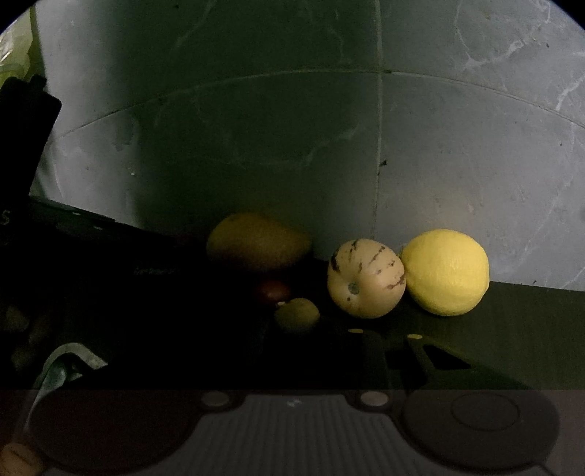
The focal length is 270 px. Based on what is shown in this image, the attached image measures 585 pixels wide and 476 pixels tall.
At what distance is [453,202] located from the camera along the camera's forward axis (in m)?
0.141

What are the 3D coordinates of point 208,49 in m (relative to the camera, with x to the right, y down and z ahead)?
(-0.054, -0.122, 0.119)

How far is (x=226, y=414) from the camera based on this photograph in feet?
0.160

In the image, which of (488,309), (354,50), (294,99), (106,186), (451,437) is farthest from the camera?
(106,186)

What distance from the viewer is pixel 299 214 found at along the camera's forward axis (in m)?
0.185

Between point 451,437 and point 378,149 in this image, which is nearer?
point 451,437

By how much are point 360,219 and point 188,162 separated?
13.0 centimetres

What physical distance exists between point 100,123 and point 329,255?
0.771 ft

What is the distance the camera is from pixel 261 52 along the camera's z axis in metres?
0.115

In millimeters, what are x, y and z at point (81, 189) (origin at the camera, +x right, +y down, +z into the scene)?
(-265, -84, 247)

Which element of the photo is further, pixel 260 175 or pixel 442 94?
pixel 260 175

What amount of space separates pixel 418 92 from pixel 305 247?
0.123m

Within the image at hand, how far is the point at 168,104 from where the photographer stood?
15.1 cm

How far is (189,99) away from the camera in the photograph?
0.145m

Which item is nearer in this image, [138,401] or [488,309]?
[138,401]

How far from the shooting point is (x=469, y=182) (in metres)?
0.129

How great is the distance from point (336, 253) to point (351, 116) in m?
0.078

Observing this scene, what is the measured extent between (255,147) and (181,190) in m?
0.082

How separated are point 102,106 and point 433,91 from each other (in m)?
0.248

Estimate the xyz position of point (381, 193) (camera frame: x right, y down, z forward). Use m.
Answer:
(0.049, -0.039, 0.155)

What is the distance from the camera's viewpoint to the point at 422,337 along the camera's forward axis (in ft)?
0.301

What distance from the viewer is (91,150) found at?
0.656ft

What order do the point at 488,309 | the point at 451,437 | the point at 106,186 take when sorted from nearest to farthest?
the point at 451,437
the point at 488,309
the point at 106,186
